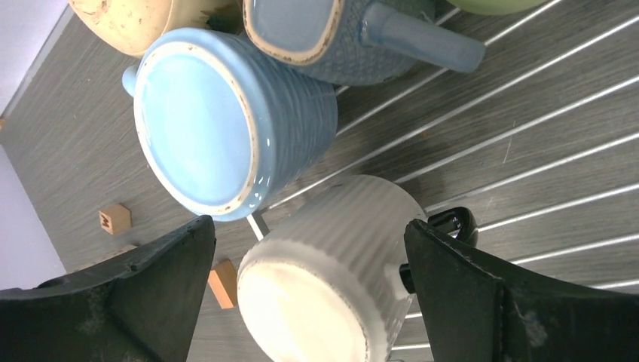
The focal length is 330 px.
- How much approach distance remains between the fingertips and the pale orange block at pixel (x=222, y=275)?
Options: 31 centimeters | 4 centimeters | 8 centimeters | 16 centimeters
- 8 centimeters
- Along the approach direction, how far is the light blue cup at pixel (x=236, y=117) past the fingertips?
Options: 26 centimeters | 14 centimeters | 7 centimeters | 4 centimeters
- 4 centimeters
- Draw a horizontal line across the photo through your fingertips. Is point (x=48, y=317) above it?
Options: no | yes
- no
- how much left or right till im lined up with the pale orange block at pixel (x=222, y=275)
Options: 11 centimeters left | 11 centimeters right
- 11 centimeters left
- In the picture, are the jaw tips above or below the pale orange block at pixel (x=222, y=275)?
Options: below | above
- above
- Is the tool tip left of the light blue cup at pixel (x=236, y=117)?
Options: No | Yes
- No
